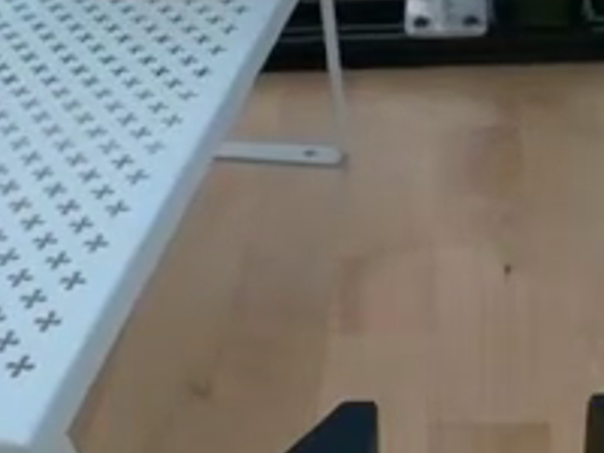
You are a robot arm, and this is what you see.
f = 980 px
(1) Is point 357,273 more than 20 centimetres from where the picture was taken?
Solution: yes
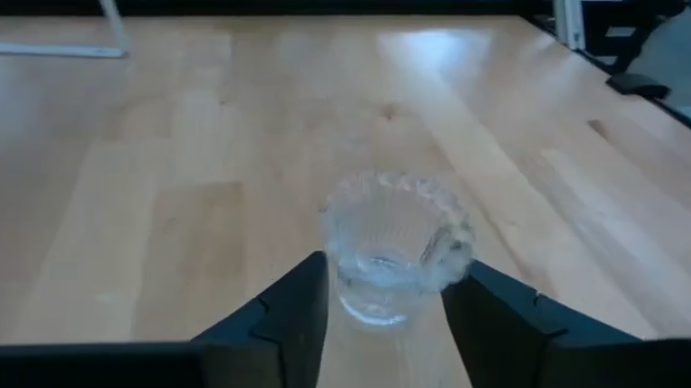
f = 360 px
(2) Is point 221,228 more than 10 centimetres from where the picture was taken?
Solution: yes
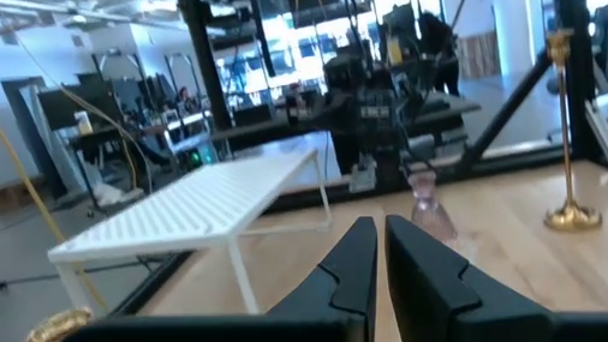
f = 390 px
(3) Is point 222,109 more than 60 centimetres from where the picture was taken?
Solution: yes
